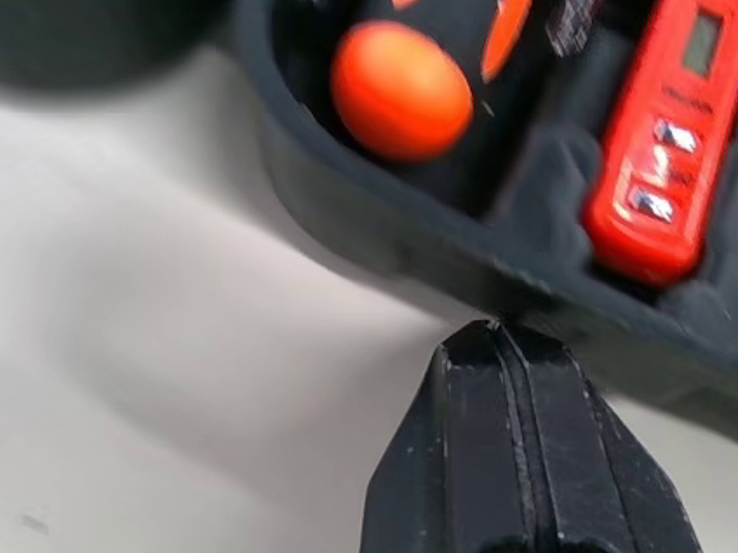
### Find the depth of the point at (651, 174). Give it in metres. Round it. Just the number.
0.09

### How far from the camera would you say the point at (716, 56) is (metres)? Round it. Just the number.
0.10

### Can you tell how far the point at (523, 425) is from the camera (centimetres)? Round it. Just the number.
7

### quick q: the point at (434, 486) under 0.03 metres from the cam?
no

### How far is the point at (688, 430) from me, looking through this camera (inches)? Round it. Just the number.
4

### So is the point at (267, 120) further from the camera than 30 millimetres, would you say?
yes

